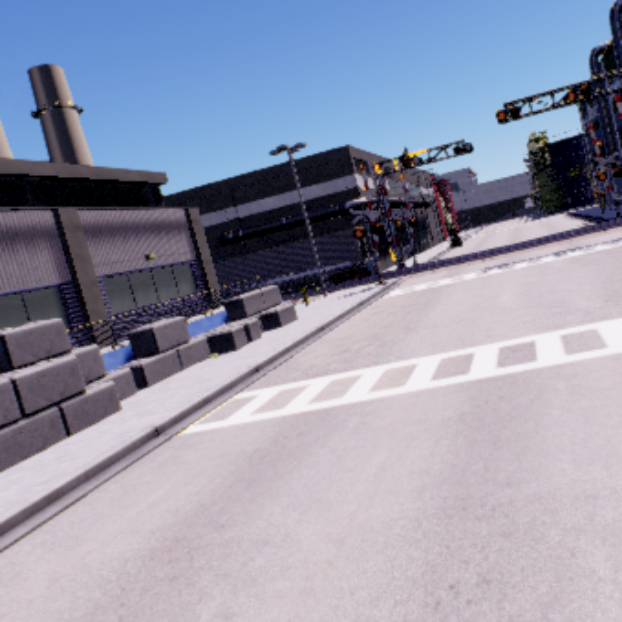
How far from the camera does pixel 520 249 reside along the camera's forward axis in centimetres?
3606

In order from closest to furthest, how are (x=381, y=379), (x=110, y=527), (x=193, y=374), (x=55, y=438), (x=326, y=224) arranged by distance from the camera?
(x=110, y=527), (x=381, y=379), (x=55, y=438), (x=193, y=374), (x=326, y=224)

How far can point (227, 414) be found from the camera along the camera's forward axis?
14372mm

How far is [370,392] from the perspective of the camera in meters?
12.6

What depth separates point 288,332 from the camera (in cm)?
2499

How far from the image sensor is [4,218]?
1989cm

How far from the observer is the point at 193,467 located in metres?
11.0

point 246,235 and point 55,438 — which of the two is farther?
point 246,235

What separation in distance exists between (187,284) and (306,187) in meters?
23.8

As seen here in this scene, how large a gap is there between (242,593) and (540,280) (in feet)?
62.0

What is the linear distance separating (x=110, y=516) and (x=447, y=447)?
525cm

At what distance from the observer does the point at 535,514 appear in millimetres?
5837

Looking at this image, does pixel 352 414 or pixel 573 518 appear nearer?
pixel 573 518

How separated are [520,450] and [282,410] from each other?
6.66m

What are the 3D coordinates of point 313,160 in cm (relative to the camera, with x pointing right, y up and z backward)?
(46, 1260, -4877)

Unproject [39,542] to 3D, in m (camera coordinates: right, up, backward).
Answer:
(-3.84, -3.35, -9.63)

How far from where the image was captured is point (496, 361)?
1209 centimetres

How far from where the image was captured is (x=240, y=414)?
1400 cm

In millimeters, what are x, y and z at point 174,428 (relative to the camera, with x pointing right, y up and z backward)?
(-2922, -2615, -14105)

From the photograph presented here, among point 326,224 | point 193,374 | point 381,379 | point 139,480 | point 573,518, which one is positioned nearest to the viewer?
point 573,518

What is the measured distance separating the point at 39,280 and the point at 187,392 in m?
7.03

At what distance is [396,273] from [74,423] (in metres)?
28.6

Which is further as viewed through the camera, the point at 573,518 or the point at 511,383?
the point at 511,383
